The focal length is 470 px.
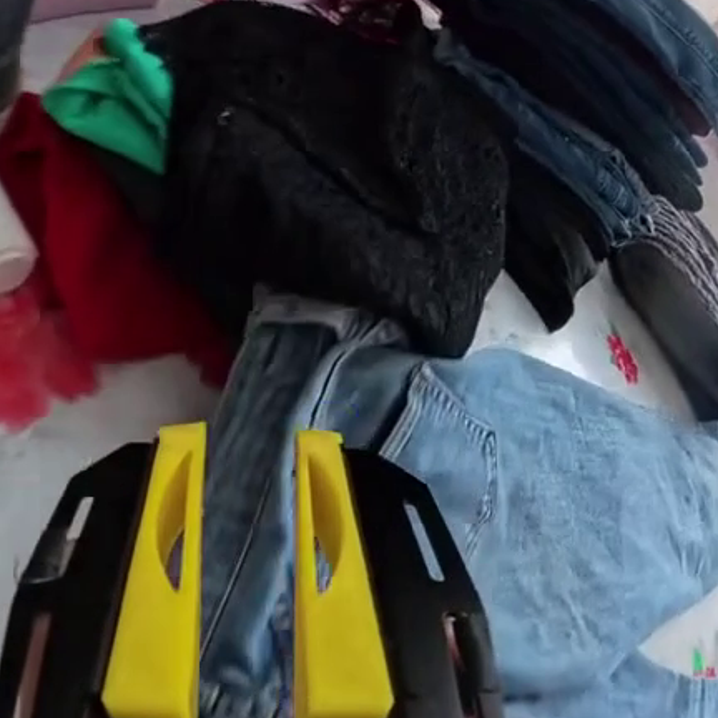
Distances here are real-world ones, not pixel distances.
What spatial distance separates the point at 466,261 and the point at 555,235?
0.755 feet

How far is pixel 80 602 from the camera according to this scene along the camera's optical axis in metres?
0.061

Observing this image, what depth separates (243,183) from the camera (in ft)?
0.657

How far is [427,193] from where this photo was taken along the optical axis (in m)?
0.288

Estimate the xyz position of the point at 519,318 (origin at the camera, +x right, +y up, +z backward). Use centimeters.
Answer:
(16.5, 4.4, -47.4)

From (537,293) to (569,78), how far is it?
0.735ft

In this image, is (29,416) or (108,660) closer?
(108,660)

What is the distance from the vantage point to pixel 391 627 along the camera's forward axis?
2.75 inches

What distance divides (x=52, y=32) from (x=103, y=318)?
14.35 inches

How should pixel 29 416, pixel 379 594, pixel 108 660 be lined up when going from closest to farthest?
pixel 108 660, pixel 379 594, pixel 29 416

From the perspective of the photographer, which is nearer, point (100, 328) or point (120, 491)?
point (120, 491)

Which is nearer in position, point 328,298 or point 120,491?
point 120,491

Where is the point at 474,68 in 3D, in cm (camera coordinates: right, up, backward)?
(12.5, 28.8, -42.3)

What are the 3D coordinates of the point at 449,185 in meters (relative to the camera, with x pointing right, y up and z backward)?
(0.063, 0.117, -0.308)

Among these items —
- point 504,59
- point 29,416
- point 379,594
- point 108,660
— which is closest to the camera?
point 108,660

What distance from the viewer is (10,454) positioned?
0.597 feet

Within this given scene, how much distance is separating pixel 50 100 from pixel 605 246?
1.831ft

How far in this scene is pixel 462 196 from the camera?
319mm

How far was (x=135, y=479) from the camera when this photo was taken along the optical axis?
0.089m

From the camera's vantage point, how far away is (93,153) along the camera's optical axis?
24.3cm

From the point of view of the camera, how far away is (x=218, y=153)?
19.6cm

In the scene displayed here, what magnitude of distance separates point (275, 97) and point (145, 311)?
5.42 inches

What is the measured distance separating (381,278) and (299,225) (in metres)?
0.057
